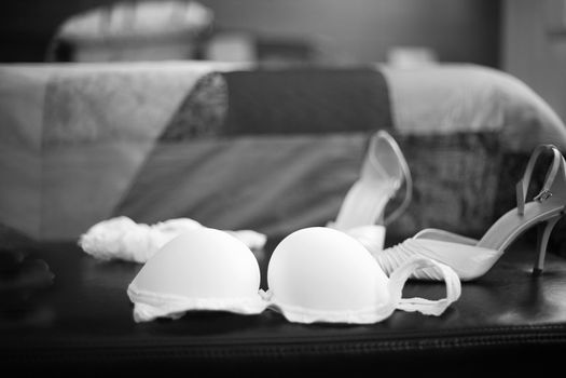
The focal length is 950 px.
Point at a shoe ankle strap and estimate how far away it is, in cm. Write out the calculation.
Location: (403, 171)
Edge pixels: (385, 131), (402, 213)
Size in the image = √((402 - 385)² + (213 - 131)²) = 84 px
Real size ≈ 12.6 cm
Depth = focal length × real size / size in the image = 950 × 12.6 / 84 = 142.5 cm
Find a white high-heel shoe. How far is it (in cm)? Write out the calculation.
Location: (375, 191)
Edge pixels: (358, 239), (394, 139)
Size in the image = √((394 - 358)² + (239 - 139)²) = 106 px
Real size ≈ 15.7 cm
Depth = focal length × real size / size in the image = 950 × 15.7 / 106 = 140.7 cm
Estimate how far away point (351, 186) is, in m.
1.498
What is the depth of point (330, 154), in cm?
149.7
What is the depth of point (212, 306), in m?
0.940
